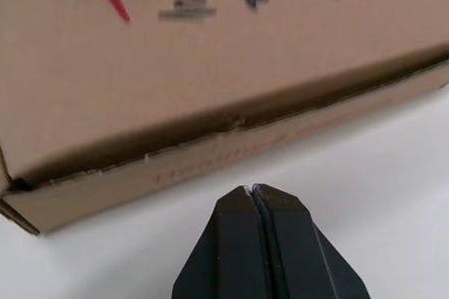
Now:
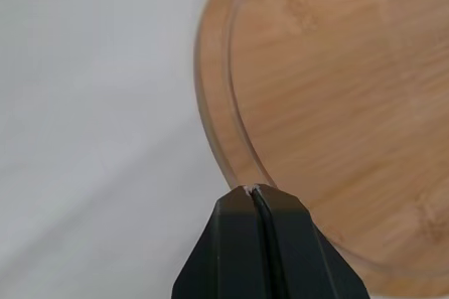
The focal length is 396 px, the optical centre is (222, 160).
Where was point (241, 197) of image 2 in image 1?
on the gripper
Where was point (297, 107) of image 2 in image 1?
out of view
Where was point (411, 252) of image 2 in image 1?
out of view
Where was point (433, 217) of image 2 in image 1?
out of view
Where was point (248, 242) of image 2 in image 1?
on the gripper
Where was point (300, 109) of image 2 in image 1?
out of view
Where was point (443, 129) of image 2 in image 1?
out of view
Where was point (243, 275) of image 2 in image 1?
on the gripper
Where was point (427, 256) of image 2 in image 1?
out of view
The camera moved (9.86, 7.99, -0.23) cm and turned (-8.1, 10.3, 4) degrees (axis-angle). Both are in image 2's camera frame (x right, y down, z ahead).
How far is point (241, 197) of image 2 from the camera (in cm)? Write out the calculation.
In image 1: it moves with the camera, so can't triangulate
Depth by eye ≈ 8.8 cm
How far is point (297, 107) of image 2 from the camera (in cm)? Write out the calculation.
In image 1: out of view, so can't triangulate
Depth by eye ≈ 17.9 cm
